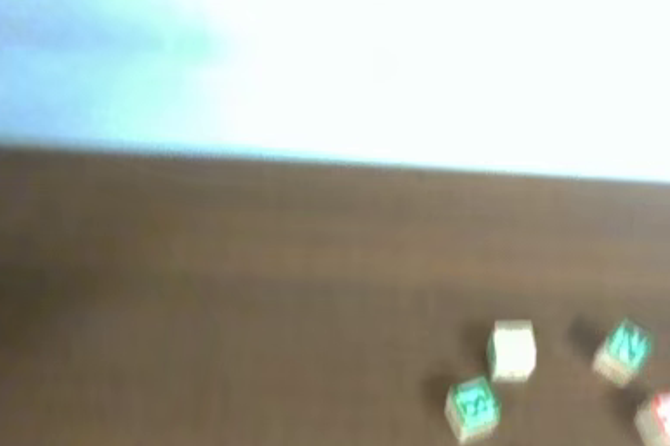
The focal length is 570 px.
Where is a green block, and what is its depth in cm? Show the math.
Position in the image: (629, 342)
Endpoints: (613, 333), (646, 357)
Span in pixels = √((646 - 613)² + (357 - 333)²) = 41 px
Real span ≈ 3.2 cm
Distance = focal length × real span / span in pixels = 570 × 3.2 / 41 = 44.5 cm
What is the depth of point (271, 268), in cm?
52.8
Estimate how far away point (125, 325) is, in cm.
49.2
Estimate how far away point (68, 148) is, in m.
0.596
